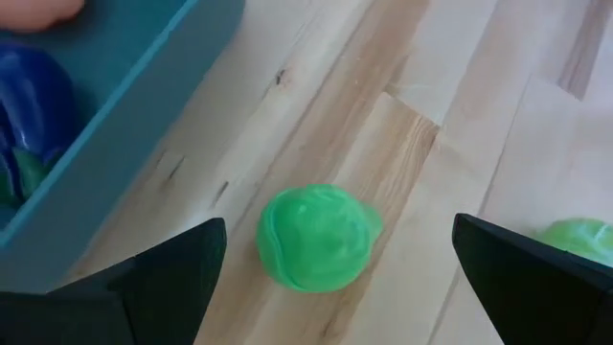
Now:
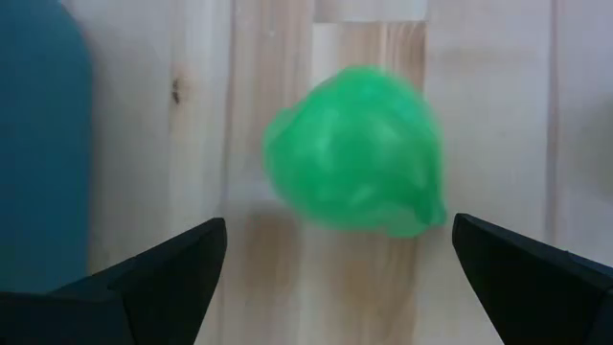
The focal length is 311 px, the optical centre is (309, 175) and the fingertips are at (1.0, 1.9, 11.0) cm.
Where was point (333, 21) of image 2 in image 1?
[393, 96]
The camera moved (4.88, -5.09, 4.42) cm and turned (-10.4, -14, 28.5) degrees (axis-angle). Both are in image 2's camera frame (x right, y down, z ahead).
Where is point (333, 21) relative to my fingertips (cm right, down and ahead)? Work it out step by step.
Match in image 1: (393, 96)
Lens distortion: small
With the camera's turn undone = (393, 96) rotated by (10.4, 14, -28.5) degrees = (415, -33)
Shift in x = 415 - 333 = 82 px
Pixels from centre = 415 - 309 = 106 px
Depth = (focal length * move right - pixels from centre * move ahead) / shift = (311 * 4.88 - 106 * 4.42) / 82 = (1517.68 - 468.52) / 82 = 1049.16 / 82 = 12.8 cm
Right of the camera = (x - centre x) * depth / focal length = (333 - 309) * 12.8 / 311 = 1.0 cm
Down from the camera = (y - centre y) * depth / focal length = (21 - 175) * 12.8 / 311 = -6.3 cm
Offset = (right, down, depth) - fingertips = (1.0, -6.3, 12.8) - (1.0, 1.9, 11.0) = (0.0, -8.2, 1.8) cm
Would the fingertips close on that exact spot? no
